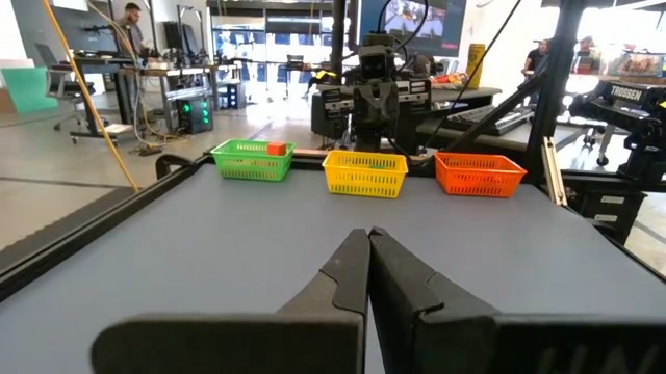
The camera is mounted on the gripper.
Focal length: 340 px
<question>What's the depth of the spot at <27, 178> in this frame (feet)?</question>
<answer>9.9 ft</answer>
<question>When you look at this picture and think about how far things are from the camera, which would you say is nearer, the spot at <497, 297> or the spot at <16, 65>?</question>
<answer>the spot at <497, 297></answer>
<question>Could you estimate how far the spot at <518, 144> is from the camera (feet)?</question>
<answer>2.6 ft</answer>
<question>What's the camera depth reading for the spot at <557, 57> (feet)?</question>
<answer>2.1 ft</answer>
